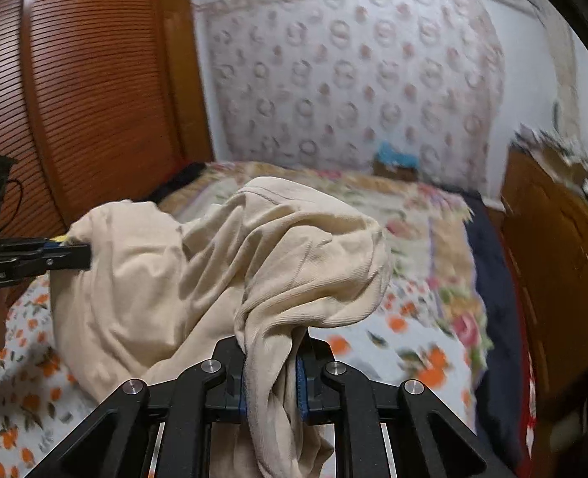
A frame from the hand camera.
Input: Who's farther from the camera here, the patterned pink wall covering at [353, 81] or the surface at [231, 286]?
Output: the patterned pink wall covering at [353, 81]
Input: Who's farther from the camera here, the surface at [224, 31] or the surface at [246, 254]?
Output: the surface at [224, 31]
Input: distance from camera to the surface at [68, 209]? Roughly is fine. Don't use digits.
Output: six hundred ninety-eight millimetres
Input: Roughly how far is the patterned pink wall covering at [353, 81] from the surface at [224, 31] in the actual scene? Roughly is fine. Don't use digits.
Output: one thousand one hundred twelve millimetres
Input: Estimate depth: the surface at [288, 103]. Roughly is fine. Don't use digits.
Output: one thousand seven hundred eighty-four millimetres
